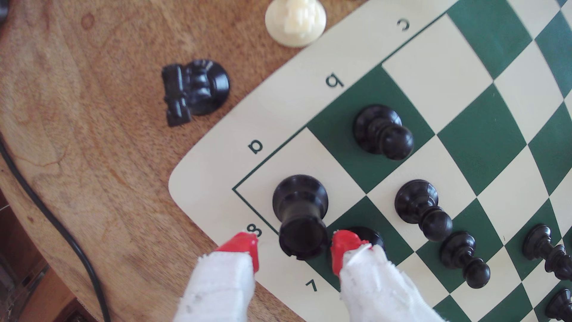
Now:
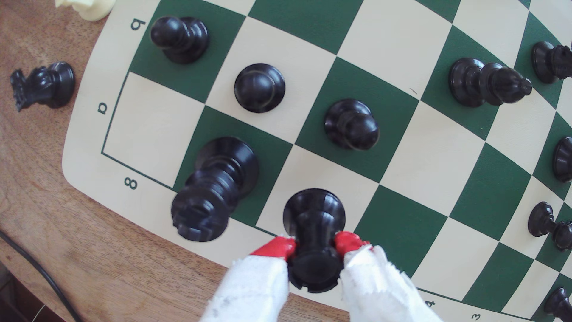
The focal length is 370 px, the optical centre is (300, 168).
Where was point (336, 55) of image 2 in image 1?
[476, 197]
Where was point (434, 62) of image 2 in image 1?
[525, 222]
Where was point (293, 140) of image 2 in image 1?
[415, 249]
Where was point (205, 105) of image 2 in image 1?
[365, 195]
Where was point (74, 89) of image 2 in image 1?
[224, 105]
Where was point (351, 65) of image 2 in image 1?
[480, 207]
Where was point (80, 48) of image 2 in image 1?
[250, 63]
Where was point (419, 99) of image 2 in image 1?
[504, 245]
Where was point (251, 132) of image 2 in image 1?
[390, 232]
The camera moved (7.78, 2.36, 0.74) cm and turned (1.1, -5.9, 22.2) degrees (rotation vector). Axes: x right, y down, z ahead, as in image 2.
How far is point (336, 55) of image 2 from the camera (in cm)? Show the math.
Same point in image 1: (476, 197)
Lens distortion: too large to triangulate
Depth by eye ≈ 12.9 cm
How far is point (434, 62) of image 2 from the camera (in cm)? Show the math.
Same point in image 1: (525, 222)
Lens distortion: too large to triangulate
Depth by eye ≈ 13.0 cm
